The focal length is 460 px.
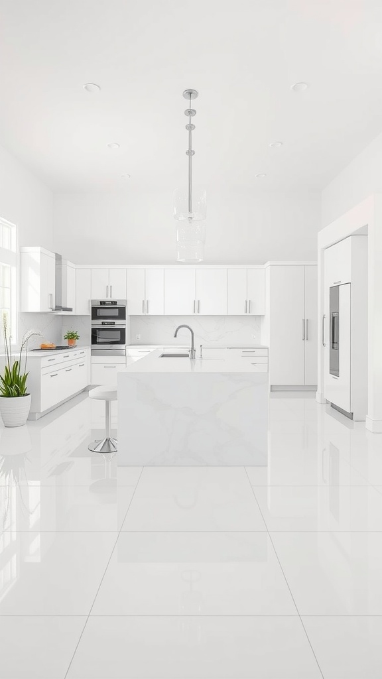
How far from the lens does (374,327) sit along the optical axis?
4.69m

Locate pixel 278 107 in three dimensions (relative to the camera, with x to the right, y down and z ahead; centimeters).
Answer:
(92, -242, 480)

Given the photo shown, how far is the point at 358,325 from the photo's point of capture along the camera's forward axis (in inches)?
206

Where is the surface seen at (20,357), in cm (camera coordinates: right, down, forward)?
(-188, 19, 505)

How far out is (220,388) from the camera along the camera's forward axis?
3.55 meters

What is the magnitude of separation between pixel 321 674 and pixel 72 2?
4.10 m

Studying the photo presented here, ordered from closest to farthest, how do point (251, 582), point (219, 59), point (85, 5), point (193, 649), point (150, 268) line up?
point (193, 649) < point (251, 582) < point (85, 5) < point (219, 59) < point (150, 268)

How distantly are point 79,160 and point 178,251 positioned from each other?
10.6ft

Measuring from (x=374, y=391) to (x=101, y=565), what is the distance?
3501 mm

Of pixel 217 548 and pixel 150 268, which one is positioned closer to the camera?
pixel 217 548

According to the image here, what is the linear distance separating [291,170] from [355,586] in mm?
6030

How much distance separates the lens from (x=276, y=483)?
3.12 metres

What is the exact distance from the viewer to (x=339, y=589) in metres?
1.85

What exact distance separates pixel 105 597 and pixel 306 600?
773mm

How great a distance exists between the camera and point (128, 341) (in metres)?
7.64

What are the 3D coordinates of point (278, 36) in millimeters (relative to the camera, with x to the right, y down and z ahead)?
(701, -2420, 3664)

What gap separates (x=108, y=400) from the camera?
3.94 metres

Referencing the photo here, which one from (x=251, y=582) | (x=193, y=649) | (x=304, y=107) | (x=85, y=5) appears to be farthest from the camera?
(x=304, y=107)

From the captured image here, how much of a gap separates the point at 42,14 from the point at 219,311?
496 centimetres

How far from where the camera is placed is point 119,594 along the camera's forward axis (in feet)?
5.92

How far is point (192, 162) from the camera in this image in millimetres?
6438

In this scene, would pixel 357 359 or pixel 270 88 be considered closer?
pixel 270 88
